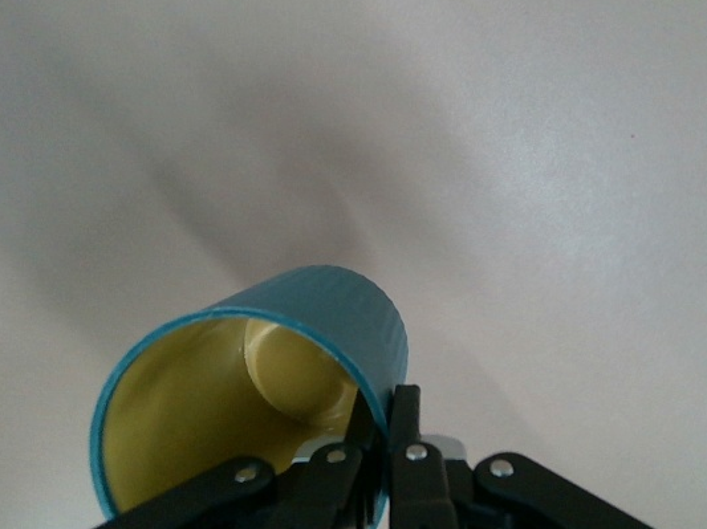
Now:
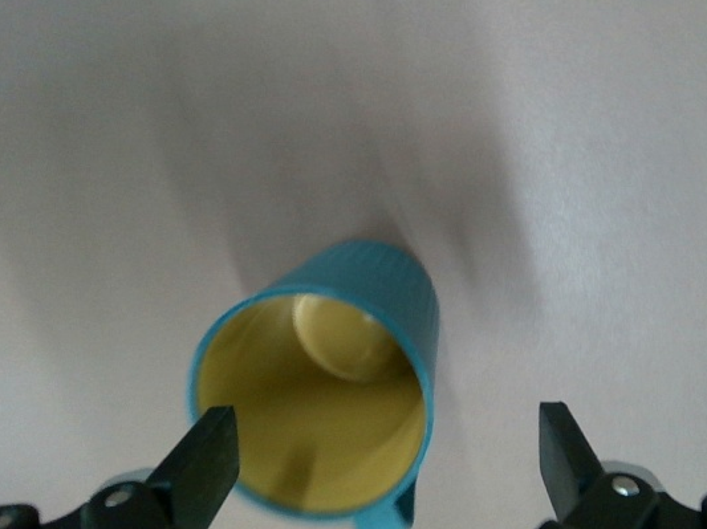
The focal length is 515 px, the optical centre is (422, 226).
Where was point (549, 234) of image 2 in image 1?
[472, 212]
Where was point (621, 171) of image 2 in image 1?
[504, 149]
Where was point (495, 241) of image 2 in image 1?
[436, 233]
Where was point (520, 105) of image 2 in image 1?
[414, 130]
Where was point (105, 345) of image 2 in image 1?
hidden
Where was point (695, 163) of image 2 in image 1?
[555, 123]
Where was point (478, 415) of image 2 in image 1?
[476, 362]
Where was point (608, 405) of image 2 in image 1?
[566, 319]
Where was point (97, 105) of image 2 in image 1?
[120, 245]
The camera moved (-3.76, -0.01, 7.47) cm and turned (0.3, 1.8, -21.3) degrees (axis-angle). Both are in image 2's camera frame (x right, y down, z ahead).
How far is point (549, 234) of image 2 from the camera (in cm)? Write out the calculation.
In image 1: (472, 212)
Lens distortion: small
With the camera's turn undone = (472, 212) rotated by (-0.3, -1.8, 21.3) degrees = (457, 231)
Disparity in x = 457 - 549 = -92 px
Pixels from centre = 457 - 422 = 35 px
Depth = (focal length * move right - pixels from centre * move ahead) / disparity = (515 * (-3.76) - 35 * 7.47) / (-92) = (-1936.4 - 261.45) / (-92) = -2197.85 / (-92) = 23.9 cm
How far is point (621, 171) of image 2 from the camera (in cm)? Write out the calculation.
In image 1: (504, 149)
Lens distortion: small
With the camera's turn undone = (504, 149) rotated by (-0.3, -1.8, 21.3) degrees = (510, 184)
Disparity in x = 510 - 621 = -111 px
Pixels from centre = 510 - 422 = 88 px
Depth = (focal length * move right - pixels from centre * move ahead) / disparity = (515 * (-3.76) - 88 * 7.47) / (-111) = (-1936.4 - 657.36) / (-111) = -2593.76 / (-111) = 23.4 cm
